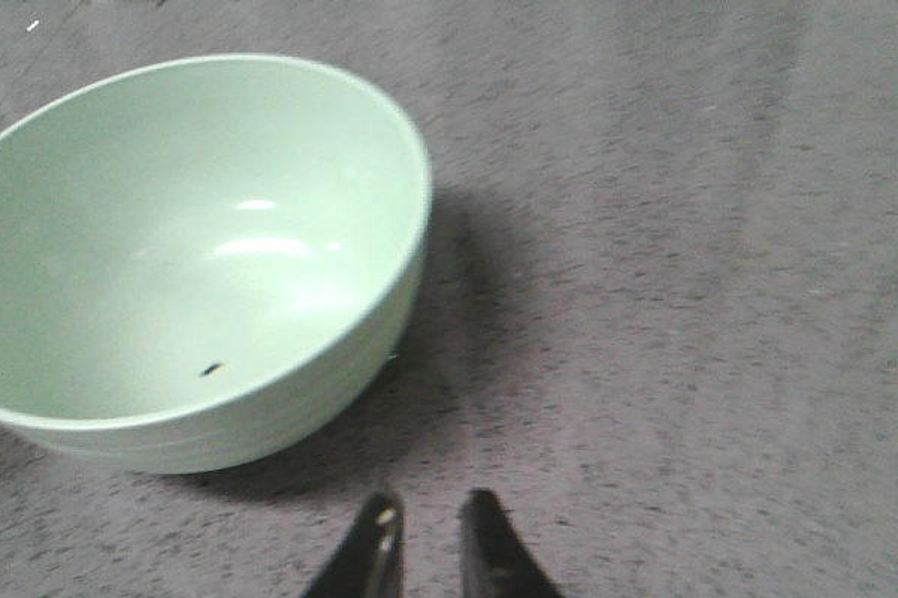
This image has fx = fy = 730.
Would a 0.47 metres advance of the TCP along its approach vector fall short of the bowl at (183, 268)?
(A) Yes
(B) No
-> B
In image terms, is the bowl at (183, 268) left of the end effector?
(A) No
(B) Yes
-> B
